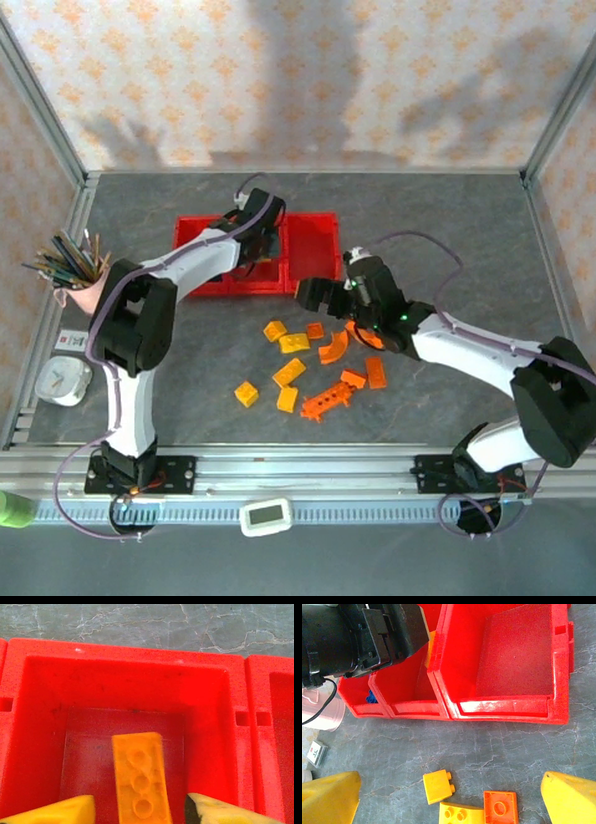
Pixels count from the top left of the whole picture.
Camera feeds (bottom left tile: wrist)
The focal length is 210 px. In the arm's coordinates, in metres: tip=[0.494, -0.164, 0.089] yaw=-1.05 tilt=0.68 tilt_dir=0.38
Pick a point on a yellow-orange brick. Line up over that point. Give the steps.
Yellow-orange brick: at (142, 783)
Where the gripper would land: (134, 799)
Gap right in the image ≈ 0.005 m
Gap up in the image ≈ 0.009 m
Image right, in the arm's axes = (cos(yaw), sin(yaw)) = (cos(-1.05), sin(-1.05)) = (0.498, -0.867)
Image up, in the arm's axes = (-sin(yaw), cos(yaw)) = (0.867, 0.498)
Move = gap right × image right + gap up × image up = 0.005 × (0.498, -0.867) + 0.009 × (0.867, 0.498) = (0.010, 0.000) m
Target = tip + move = (0.494, -0.164) + (0.010, 0.000) = (0.504, -0.164) m
Distance to move = √(0.010² + 0.000²) = 0.010 m
Lined up to begin with (within 0.02 m)? 0.010 < 0.02, so yes
